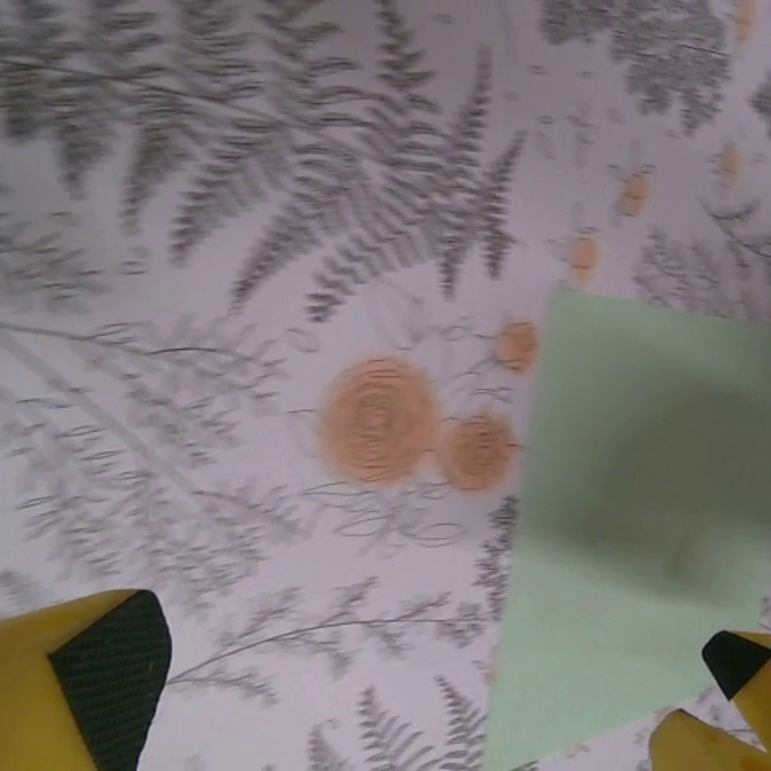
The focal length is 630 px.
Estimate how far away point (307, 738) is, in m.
0.200
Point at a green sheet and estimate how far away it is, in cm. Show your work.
Pixel: (652, 466)
Opposite edges: (609, 730), (684, 313)
Span in pixels = √((684 - 609)² + (730 - 313)²) = 424 px
True span ≈ 19.6 cm
Depth = focal length × true span / span in pixels = 630 × 19.6 / 424 = 29.1 cm
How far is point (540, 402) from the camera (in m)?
0.232
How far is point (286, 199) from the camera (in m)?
0.167
